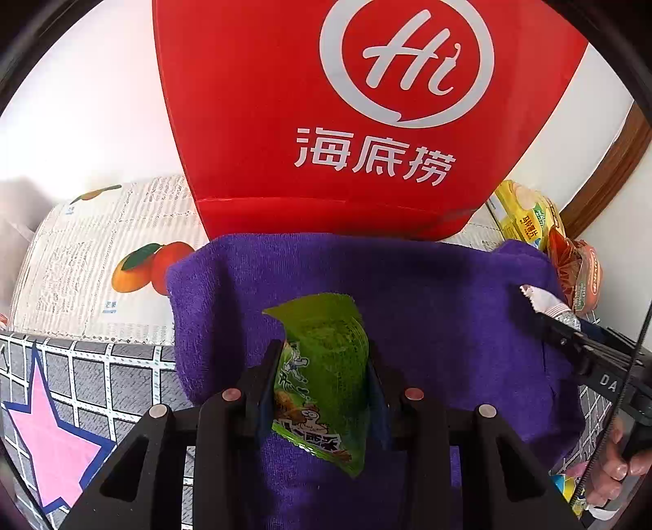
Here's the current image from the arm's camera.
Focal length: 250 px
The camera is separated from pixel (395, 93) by 8.8 cm.
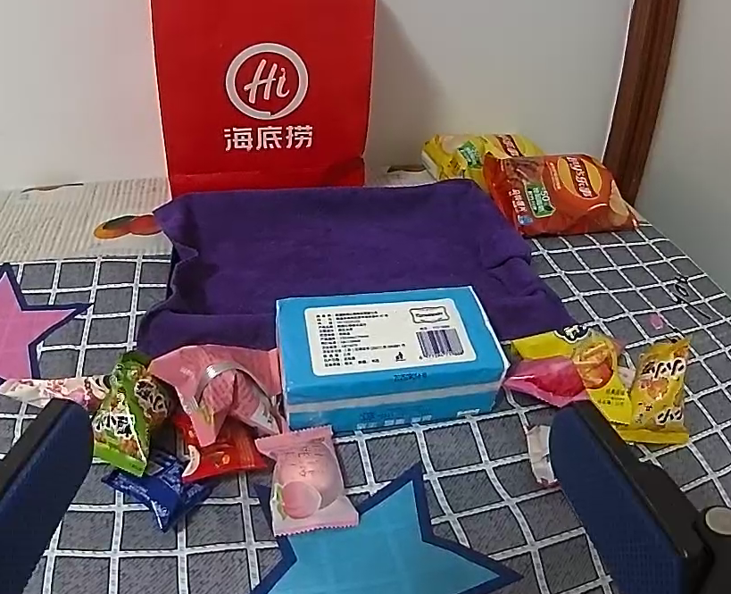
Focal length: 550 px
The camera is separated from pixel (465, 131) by 75.0 cm.
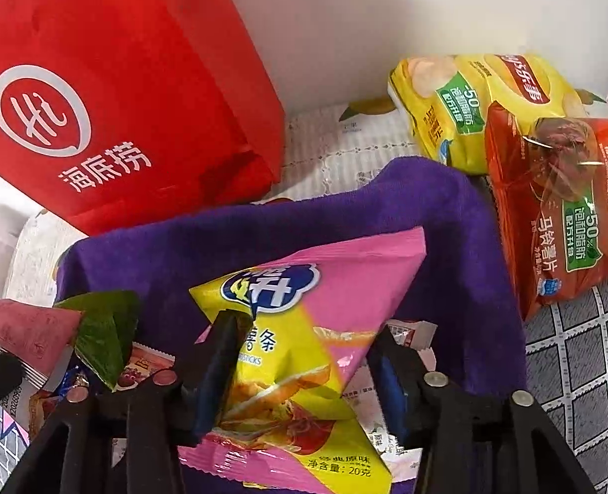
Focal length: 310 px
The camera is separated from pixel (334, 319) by 8.3 cm.
